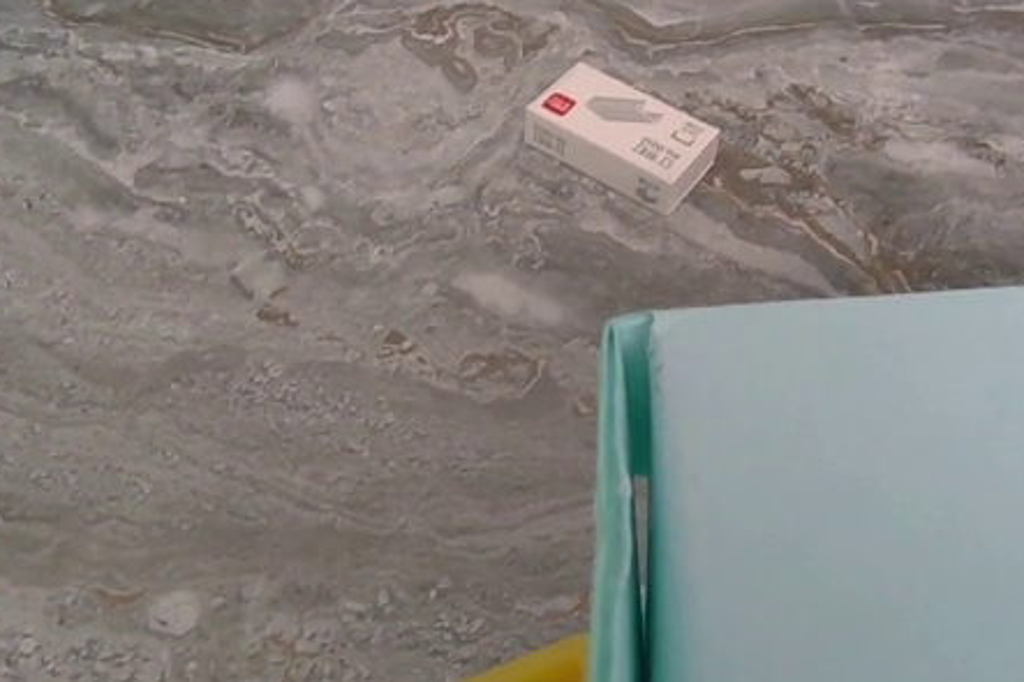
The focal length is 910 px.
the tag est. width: 3 cm.
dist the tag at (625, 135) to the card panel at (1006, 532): 24 cm.
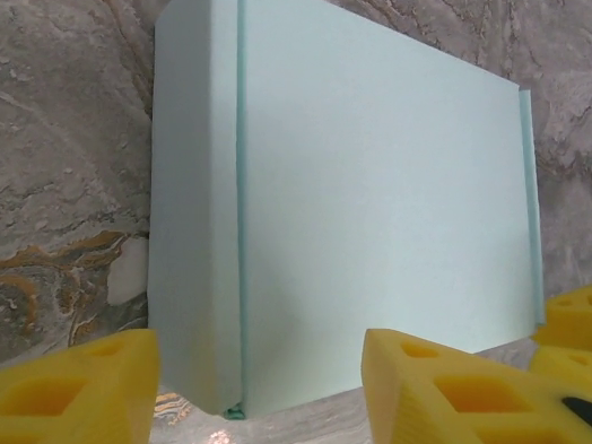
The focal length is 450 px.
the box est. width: 10 cm.
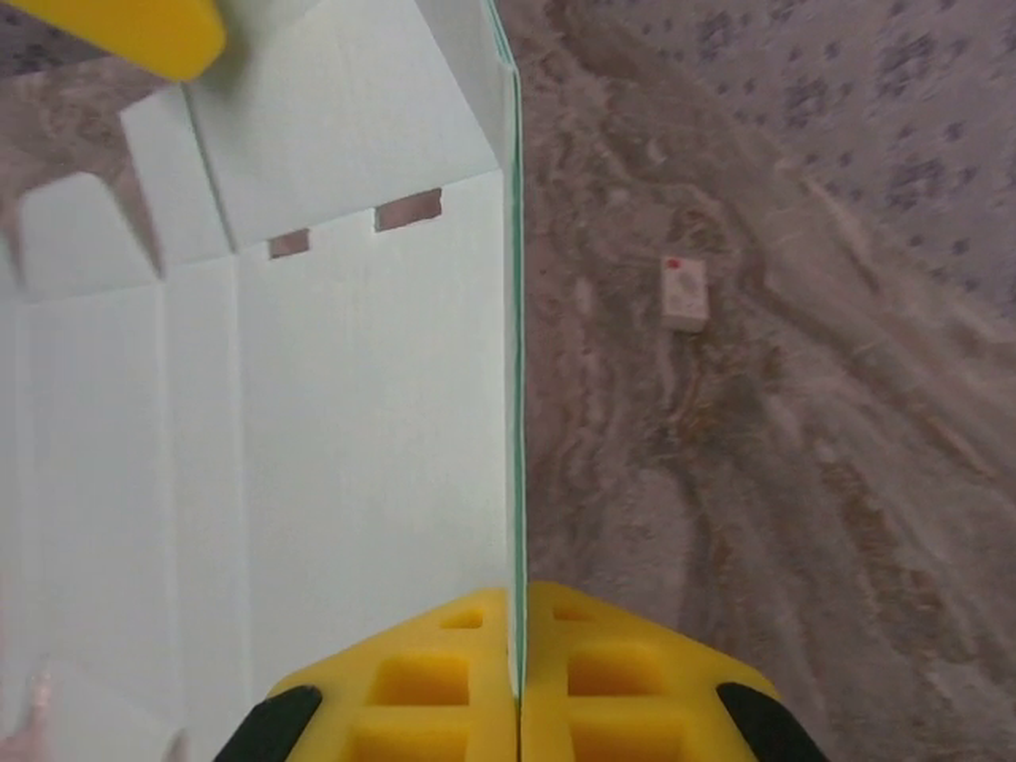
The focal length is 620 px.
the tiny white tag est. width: 3 cm.
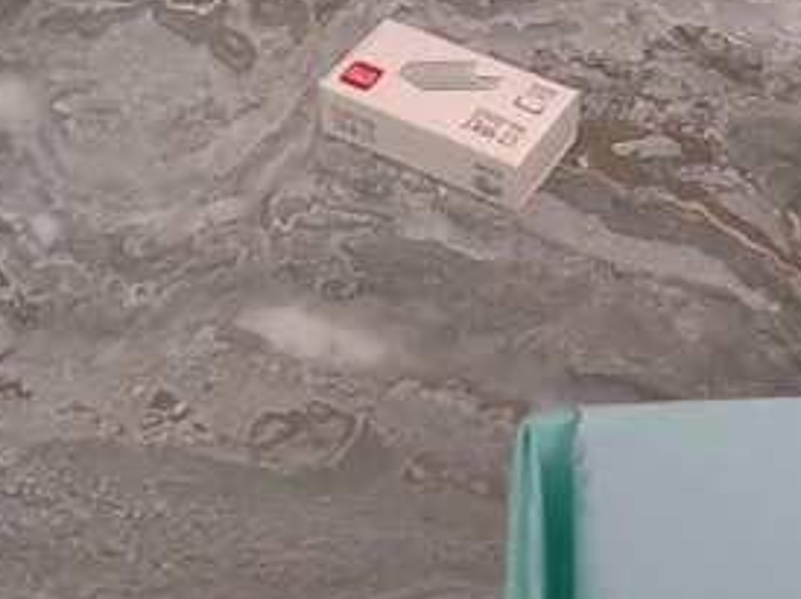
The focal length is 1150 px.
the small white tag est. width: 3 cm.
